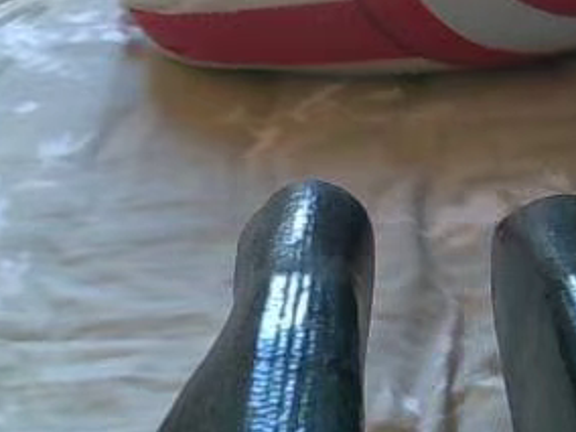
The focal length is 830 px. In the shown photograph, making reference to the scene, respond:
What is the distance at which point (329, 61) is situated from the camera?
739 millimetres

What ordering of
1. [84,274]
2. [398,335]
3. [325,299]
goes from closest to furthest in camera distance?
[325,299], [398,335], [84,274]

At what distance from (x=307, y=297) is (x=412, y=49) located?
656mm

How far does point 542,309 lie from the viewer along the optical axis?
0.077 metres

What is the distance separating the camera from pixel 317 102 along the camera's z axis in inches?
29.69

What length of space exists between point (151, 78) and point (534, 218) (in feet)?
2.512

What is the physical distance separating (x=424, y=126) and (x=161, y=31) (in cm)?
26.5

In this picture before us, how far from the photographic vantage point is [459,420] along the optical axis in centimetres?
47.0

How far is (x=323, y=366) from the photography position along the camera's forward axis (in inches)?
2.70

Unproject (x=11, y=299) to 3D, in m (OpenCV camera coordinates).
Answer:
(-0.198, 0.059, 0.609)

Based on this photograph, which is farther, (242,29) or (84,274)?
(242,29)

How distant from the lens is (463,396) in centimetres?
48.2

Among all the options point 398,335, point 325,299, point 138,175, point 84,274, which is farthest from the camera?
point 138,175

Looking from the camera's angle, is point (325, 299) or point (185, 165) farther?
point (185, 165)

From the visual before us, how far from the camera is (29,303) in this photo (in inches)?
23.82

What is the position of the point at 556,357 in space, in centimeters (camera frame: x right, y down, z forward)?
(2.4, 1.3, 7.2)

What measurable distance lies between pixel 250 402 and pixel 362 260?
0.094 feet

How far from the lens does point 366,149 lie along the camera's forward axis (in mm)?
693

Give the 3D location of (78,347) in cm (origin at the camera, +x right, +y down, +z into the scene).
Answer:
(-13.9, 8.8, 56.3)

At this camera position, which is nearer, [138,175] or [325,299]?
[325,299]

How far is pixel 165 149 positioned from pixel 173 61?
148 millimetres

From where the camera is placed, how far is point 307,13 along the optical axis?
699 mm

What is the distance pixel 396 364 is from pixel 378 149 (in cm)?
23.6
